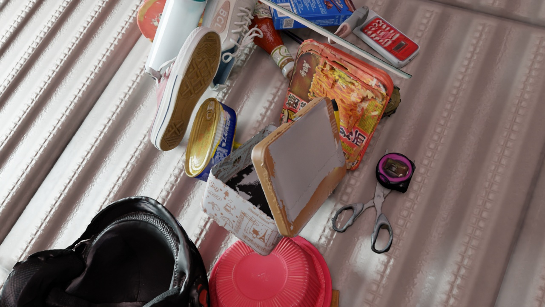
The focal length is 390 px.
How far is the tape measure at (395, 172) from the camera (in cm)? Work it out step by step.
Edges: (401, 153), (387, 188)
Real span across the view ≈ 6.0 cm
Span in pixels = √((401 - 387)² + (188 - 153)²) = 38 px
Distance from the camera = focal length · real span / span in pixels = 390 · 6.0 / 38 = 61.6 cm
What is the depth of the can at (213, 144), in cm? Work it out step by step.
Edges: (221, 102), (201, 180)
Real span across the view ≈ 14.2 cm
Span in pixels = √((221 - 201)² + (180 - 102)²) = 81 px
Distance from the camera = focal length · real span / span in pixels = 390 · 14.2 / 81 = 68.4 cm
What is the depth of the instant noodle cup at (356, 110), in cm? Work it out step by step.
Edges: (389, 76), (347, 169)
Real span across the view ≈ 16.6 cm
Span in pixels = √((389 - 347)² + (169 - 76)²) = 102 px
Distance from the camera = focal length · real span / span in pixels = 390 · 16.6 / 102 = 63.5 cm
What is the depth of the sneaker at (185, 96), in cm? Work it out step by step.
Edges: (211, 29), (152, 144)
Real span across the view ≈ 22.9 cm
Span in pixels = √((211 - 152)² + (144 - 29)²) = 129 px
Distance from the camera = focal length · real span / span in pixels = 390 · 22.9 / 129 = 69.2 cm
